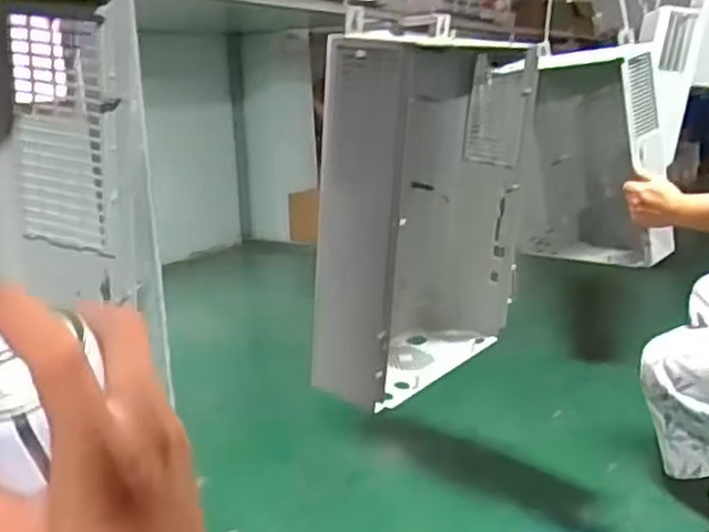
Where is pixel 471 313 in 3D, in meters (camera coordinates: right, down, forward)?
(0.174, 0.070, 1.126)

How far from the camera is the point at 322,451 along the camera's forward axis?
2162 millimetres

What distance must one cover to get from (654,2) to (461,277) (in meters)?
1.376

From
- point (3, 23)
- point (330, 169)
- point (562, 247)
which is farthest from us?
point (562, 247)

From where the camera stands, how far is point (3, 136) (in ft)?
1.653

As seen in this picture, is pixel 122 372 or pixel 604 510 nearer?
pixel 122 372

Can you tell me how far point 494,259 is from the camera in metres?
1.107

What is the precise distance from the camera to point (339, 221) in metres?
0.858

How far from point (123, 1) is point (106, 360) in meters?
1.647

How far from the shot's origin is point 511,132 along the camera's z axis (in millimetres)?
1047

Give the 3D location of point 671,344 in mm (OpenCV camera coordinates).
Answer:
(589, 145, 1404)

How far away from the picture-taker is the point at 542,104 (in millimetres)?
1677

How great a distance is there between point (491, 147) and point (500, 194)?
2.69 inches

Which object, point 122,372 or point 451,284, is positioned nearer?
point 122,372

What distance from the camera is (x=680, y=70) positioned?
6.521ft

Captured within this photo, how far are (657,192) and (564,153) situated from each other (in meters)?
0.315

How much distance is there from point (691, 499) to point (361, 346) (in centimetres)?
120.9

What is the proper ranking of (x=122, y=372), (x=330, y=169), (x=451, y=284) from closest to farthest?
1. (x=122, y=372)
2. (x=330, y=169)
3. (x=451, y=284)

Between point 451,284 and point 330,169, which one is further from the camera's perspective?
point 451,284

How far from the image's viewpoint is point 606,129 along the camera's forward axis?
1601mm

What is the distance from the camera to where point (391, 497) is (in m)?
1.896

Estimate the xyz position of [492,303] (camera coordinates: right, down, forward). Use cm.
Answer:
(20.4, 5.5, 111.7)

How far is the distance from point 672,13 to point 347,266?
161.3 centimetres
